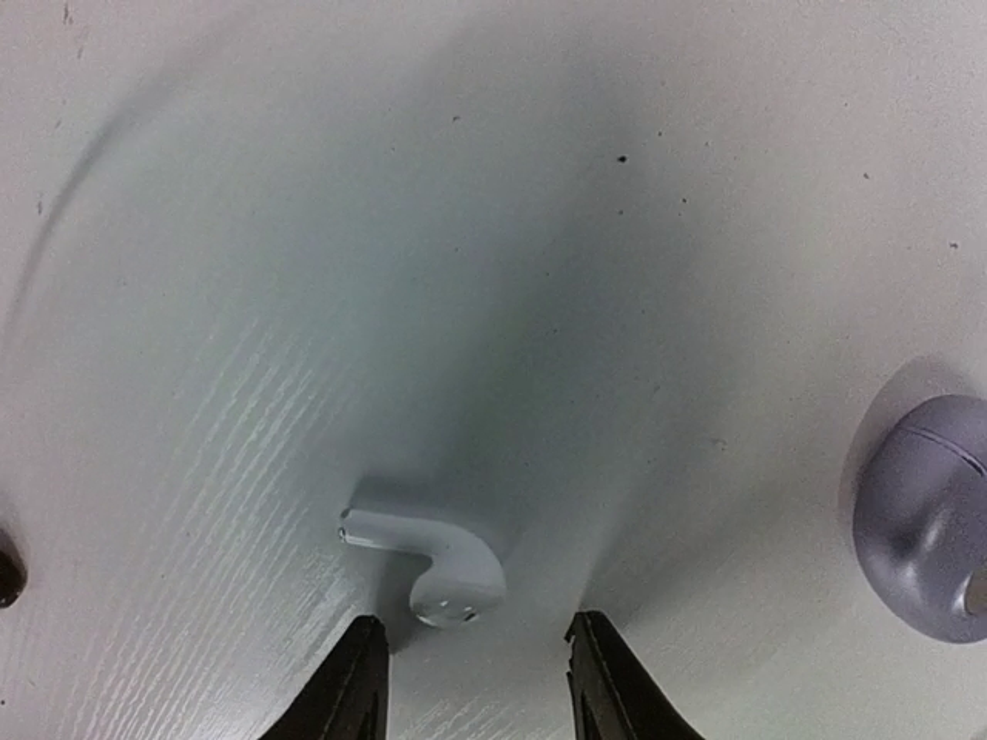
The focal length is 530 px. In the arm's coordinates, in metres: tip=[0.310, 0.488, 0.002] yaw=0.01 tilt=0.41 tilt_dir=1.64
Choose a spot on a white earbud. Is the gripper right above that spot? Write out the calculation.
White earbud: at (464, 586)
Spot straight below the gripper: (479, 636)
Offset right in the image ≈ -0.003 m
Offset up in the image ≈ 0.012 m
Image right, in the arm's axes = (cos(yaw), sin(yaw)) = (cos(0.01), sin(0.01)) = (1.000, 0.010)
Image up, in the arm's axes = (-sin(yaw), cos(yaw)) = (-0.010, 1.000)
Move = offset right · image right + offset up · image up = -0.003 · (1.000, 0.010) + 0.012 · (-0.010, 1.000) = (-0.003, 0.012) m
New position = tip + move = (0.310, 0.488) + (-0.003, 0.012) = (0.307, 0.500) m
Distance to move = √((-0.003)² + 0.012²) = 0.012 m
Lined up (within 0.02 m)? 0.012 < 0.02, so yes
